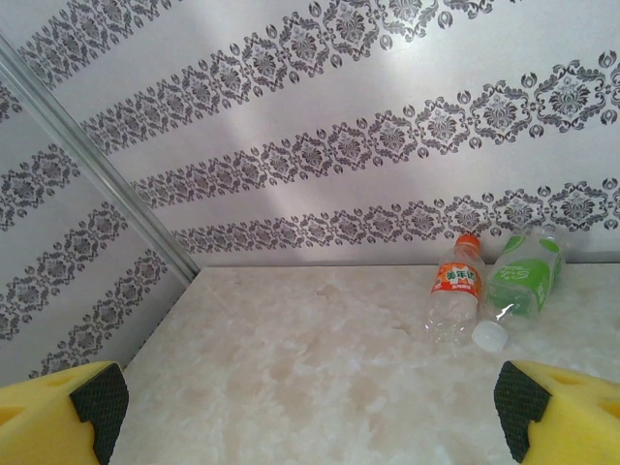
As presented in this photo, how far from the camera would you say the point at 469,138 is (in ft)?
1.39

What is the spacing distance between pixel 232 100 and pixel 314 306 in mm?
328

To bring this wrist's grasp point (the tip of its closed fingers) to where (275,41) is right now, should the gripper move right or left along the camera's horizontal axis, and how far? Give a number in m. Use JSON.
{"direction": "left", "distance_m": 0.041}

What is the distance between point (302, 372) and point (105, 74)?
0.54m

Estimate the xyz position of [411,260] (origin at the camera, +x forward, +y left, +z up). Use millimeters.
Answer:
(589, -156, -36)

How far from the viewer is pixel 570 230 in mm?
448

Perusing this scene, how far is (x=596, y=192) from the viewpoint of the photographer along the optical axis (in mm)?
405

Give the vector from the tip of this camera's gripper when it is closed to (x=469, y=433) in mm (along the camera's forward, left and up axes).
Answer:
(275, -155, -157)

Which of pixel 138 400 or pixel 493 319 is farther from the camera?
pixel 138 400

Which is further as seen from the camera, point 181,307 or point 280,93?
point 181,307

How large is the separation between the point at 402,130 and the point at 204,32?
10.61 inches

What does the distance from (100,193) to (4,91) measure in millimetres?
218

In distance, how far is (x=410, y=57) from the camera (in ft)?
1.28

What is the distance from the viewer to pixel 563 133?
380mm

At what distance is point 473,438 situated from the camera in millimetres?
363

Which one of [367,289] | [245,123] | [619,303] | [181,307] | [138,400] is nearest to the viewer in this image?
[619,303]

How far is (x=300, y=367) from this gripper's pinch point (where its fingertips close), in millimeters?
454

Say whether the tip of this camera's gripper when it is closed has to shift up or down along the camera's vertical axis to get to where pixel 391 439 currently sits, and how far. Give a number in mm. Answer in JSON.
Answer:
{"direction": "down", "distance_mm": 177}

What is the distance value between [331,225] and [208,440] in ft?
1.15

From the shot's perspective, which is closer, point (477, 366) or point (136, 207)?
point (477, 366)

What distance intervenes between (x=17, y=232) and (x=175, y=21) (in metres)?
0.45

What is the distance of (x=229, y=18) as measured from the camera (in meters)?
0.44

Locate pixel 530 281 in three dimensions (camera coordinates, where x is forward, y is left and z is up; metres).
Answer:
(0.400, -0.233, -0.047)

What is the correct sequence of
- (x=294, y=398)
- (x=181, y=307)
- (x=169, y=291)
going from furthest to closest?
(x=169, y=291) > (x=181, y=307) > (x=294, y=398)

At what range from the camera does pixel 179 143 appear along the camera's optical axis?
623mm

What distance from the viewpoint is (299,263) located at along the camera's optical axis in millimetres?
718

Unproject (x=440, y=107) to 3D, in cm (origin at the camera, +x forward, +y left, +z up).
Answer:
(41.2, -14.1, 14.1)
